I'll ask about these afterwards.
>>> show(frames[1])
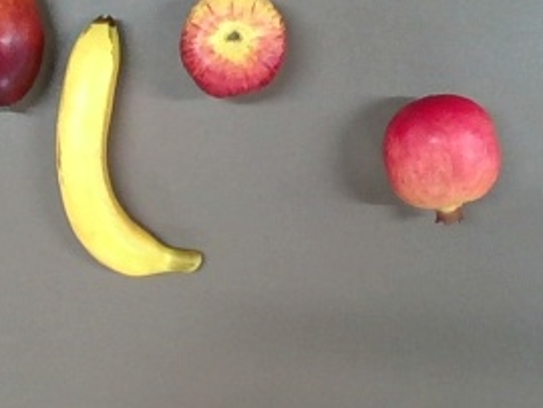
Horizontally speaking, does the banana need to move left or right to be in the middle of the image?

right

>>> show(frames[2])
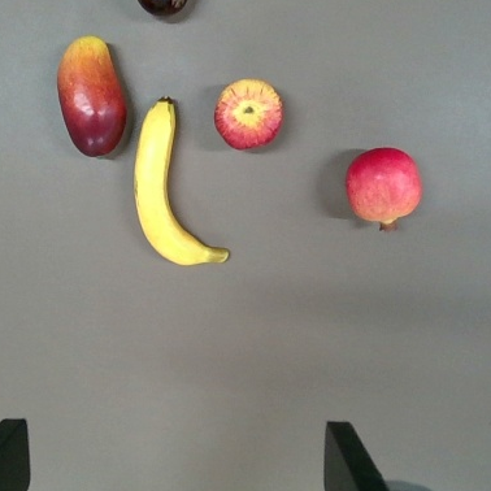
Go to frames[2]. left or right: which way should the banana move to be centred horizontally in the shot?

right

